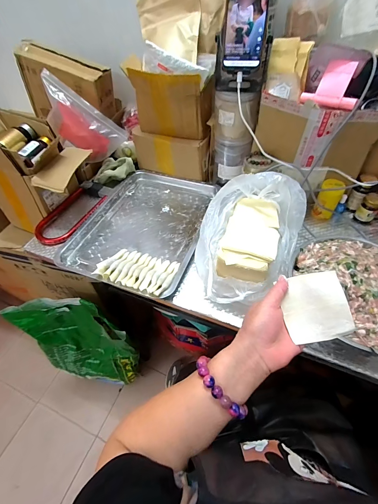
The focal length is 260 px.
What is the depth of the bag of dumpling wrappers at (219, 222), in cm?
47.0
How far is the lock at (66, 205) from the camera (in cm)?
67.2
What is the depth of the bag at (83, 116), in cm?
69.1
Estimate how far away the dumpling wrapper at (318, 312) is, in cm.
32.9
